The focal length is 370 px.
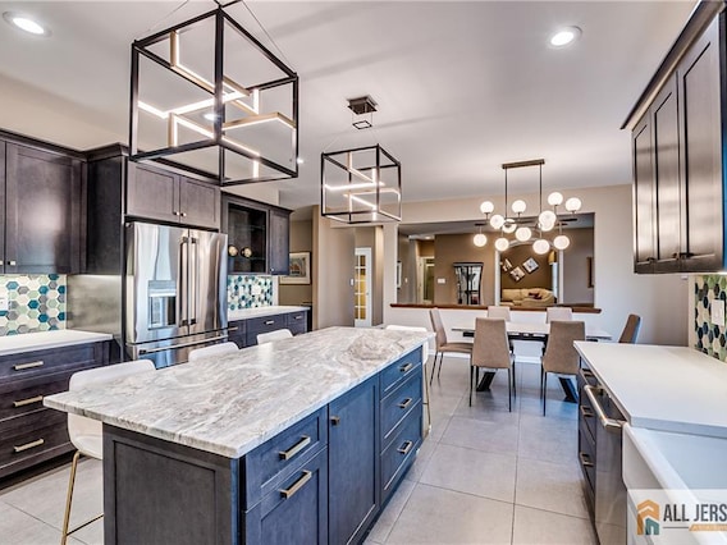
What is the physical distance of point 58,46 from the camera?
7.46 feet

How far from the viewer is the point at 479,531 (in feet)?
6.33

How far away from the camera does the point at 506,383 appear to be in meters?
4.63

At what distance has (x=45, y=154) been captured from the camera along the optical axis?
2.89 meters

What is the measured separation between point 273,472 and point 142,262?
2467mm

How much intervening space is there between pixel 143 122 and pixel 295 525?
353cm

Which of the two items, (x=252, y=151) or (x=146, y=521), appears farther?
(x=252, y=151)

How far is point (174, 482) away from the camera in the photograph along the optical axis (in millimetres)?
1176

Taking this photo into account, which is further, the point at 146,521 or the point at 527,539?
the point at 527,539

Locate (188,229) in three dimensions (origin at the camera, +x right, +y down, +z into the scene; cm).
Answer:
(-159, -39, 344)

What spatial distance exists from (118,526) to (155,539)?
198 millimetres

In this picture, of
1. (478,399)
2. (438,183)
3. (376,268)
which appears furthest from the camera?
(376,268)

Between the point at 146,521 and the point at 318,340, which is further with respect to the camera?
the point at 318,340

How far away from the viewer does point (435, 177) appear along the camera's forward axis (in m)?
4.91

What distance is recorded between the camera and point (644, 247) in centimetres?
201

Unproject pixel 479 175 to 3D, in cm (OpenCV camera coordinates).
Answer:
(157, -130, 484)

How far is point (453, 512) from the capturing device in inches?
82.3

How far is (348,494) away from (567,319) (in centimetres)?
424

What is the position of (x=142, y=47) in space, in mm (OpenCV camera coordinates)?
(-930, -953, 1600)

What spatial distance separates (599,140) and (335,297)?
566cm

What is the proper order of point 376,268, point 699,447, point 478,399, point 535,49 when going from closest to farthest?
point 699,447, point 535,49, point 478,399, point 376,268

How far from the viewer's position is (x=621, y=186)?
520 cm

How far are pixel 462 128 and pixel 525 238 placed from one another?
1.61 meters
